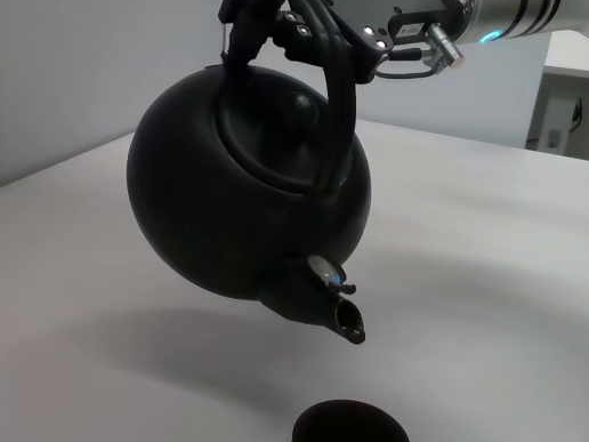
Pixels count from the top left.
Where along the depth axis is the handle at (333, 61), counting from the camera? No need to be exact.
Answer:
31 centimetres.
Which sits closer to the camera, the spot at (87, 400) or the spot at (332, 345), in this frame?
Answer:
The spot at (87, 400).
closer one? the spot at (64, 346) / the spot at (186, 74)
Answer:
The spot at (64, 346).
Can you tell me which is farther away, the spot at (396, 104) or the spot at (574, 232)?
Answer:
The spot at (396, 104).
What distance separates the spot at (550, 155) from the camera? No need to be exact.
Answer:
81 centimetres.
